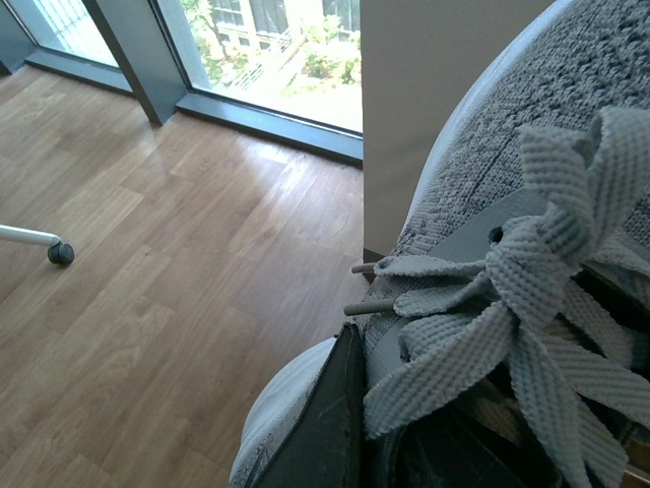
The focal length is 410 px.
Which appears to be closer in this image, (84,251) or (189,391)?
(189,391)

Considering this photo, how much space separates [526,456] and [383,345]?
1.26 inches

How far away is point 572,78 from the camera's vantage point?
0.323ft

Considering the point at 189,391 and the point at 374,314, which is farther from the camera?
the point at 189,391

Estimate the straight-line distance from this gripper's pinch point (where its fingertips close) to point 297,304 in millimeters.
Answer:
845

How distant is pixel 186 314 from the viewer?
957mm

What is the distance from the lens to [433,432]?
0.06 metres

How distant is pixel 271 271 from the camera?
1.00 meters

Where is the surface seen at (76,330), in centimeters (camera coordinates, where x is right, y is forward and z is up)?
(-59.6, 96.5, -19.7)

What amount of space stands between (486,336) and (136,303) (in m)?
1.05

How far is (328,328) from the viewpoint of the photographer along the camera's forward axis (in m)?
0.89

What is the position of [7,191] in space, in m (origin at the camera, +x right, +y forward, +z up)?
(-1.011, 1.279, 0.183)

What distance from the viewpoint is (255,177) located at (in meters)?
1.20

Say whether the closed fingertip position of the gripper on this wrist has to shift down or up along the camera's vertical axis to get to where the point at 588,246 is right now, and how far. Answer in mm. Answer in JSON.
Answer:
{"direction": "up", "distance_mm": 22}

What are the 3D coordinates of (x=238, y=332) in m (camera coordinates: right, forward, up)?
(-0.195, 0.913, -0.189)

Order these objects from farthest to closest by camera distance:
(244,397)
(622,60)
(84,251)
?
1. (84,251)
2. (244,397)
3. (622,60)

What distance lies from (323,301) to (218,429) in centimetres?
34.3

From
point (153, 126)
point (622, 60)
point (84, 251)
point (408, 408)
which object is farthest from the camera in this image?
point (153, 126)

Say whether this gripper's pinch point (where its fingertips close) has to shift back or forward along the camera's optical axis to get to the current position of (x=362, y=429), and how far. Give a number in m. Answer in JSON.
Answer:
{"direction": "back", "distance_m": 0.037}

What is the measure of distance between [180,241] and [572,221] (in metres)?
1.11

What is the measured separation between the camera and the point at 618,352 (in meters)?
0.08

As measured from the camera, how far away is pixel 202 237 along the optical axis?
108.7cm

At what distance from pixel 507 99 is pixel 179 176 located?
1258 millimetres

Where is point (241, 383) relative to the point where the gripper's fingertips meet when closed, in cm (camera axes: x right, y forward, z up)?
(-18.4, 74.2, -26.0)

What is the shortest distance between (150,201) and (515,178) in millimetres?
1235

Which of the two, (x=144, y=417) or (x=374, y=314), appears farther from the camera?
(x=144, y=417)

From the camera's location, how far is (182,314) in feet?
3.15
